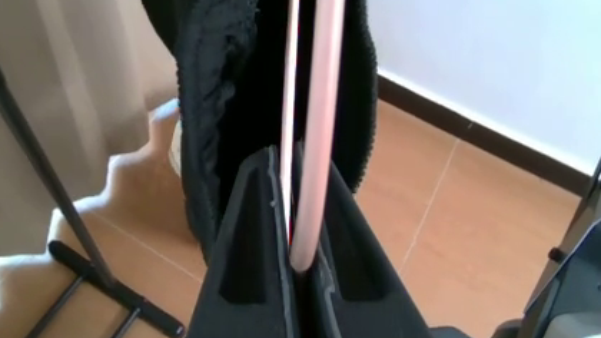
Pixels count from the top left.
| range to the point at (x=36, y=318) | 41.4 inches |
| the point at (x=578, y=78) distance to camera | 49.2 inches |
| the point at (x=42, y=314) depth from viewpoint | 41.6 inches |
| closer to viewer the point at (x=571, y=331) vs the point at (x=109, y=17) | the point at (x=571, y=331) |
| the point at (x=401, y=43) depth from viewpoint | 56.3 inches |
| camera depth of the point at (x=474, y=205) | 56.5 inches |
